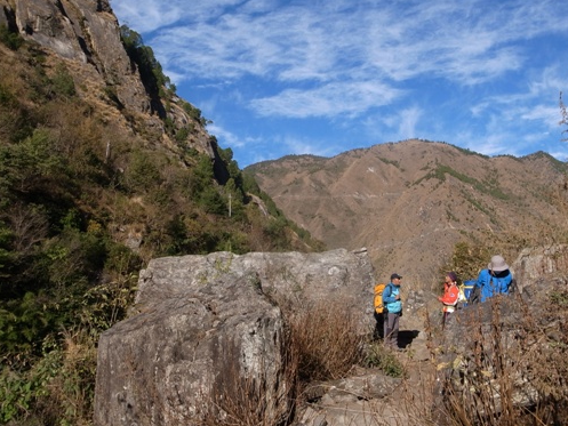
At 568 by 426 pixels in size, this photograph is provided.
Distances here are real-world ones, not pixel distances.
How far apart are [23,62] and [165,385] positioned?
37.0 m

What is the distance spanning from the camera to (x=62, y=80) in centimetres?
3326

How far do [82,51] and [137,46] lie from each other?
52.8 ft

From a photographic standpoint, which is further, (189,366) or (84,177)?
(84,177)

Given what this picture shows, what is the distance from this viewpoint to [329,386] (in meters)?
3.72

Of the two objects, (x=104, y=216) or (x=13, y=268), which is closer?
(x=13, y=268)

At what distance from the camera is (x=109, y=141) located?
80.2ft

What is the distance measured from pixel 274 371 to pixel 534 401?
1.76m

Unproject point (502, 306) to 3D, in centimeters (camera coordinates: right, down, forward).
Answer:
(153, 66, 299)

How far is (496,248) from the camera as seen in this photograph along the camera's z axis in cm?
929

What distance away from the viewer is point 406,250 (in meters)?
78.2

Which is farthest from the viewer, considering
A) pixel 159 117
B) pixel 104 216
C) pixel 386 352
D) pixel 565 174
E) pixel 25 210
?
pixel 159 117

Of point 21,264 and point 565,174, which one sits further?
point 21,264

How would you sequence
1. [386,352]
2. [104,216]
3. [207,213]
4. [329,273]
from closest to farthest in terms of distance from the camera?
1. [386,352]
2. [329,273]
3. [104,216]
4. [207,213]

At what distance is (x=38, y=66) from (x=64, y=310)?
34280 mm

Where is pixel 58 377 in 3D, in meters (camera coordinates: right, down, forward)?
(-2.15, 1.57, 4.25)

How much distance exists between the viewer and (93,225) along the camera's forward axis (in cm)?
1669

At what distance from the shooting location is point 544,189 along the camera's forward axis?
12.5ft

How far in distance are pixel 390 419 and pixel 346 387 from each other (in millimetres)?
917

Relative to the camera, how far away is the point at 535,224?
6.71 m

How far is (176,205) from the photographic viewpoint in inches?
967

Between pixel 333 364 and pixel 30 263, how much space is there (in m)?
8.69

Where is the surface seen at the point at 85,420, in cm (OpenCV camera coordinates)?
(-168, 177, 376)
